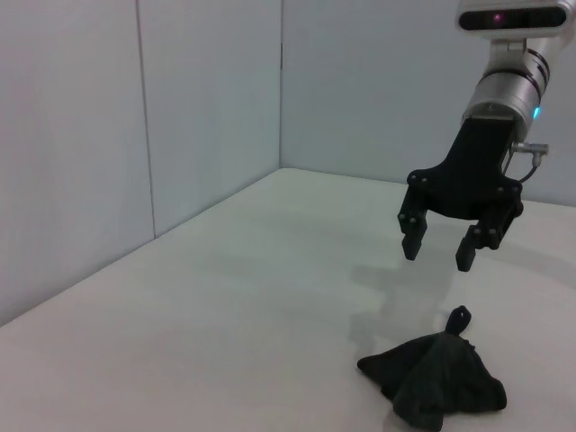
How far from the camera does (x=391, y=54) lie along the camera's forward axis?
86.6cm

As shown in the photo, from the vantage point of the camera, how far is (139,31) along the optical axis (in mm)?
613

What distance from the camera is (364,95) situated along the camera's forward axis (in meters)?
0.908

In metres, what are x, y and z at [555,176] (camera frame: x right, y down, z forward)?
(0.410, -0.063, 0.831)

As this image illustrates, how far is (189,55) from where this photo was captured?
2.310 feet

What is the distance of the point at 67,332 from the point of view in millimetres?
514

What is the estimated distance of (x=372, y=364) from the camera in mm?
469

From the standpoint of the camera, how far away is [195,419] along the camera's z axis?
0.412 m

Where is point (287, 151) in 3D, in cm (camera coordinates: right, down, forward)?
(1.0, -12.3, 100.4)

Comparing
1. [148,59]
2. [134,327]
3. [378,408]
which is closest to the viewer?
[378,408]

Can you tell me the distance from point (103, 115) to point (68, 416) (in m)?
0.315

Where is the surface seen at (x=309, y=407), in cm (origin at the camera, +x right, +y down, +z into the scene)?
(2.1, 14.6, 42.6)

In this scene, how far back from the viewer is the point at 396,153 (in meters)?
0.925

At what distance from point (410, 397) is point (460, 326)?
13.0 cm

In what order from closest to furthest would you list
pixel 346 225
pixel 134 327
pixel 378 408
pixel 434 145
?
1. pixel 378 408
2. pixel 134 327
3. pixel 346 225
4. pixel 434 145

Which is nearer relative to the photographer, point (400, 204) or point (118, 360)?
point (118, 360)

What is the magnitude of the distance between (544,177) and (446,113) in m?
0.174

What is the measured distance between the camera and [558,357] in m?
0.492

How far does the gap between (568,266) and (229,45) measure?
0.529m

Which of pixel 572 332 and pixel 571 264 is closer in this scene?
pixel 572 332

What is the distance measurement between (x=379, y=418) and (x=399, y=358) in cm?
5.9

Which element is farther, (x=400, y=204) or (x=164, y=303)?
(x=400, y=204)

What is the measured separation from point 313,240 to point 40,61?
380mm
